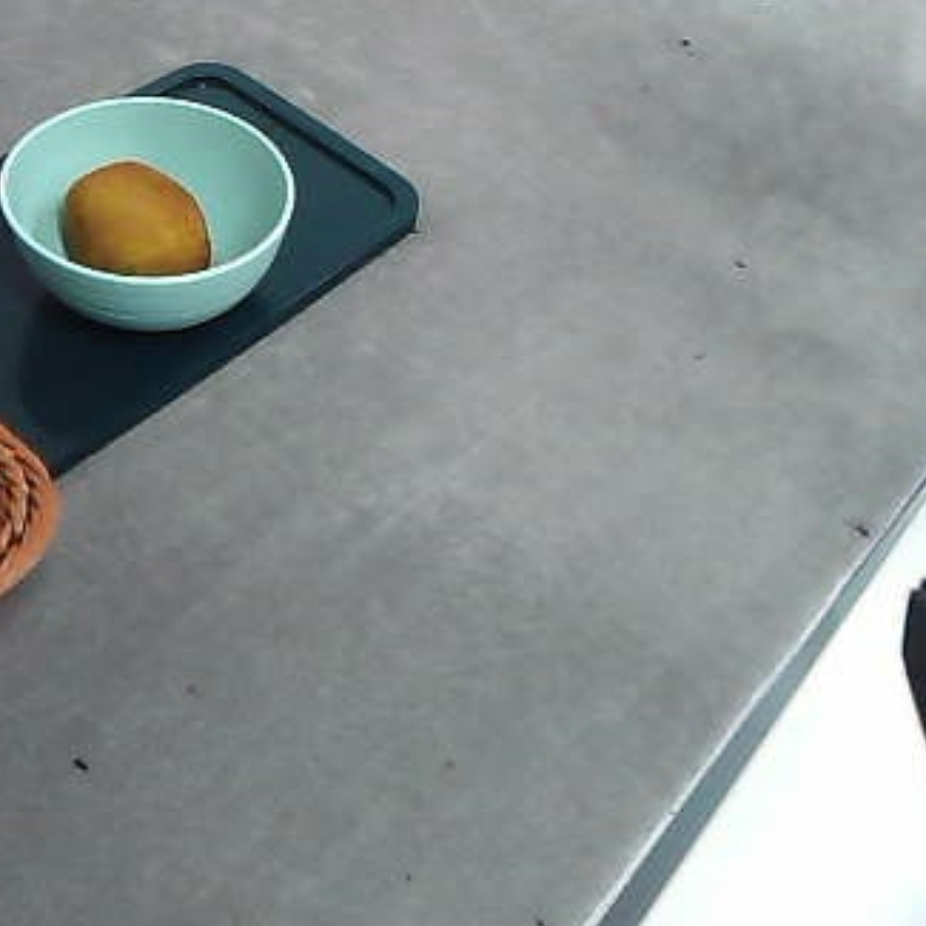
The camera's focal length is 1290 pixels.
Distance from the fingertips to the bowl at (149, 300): forty-one centimetres.
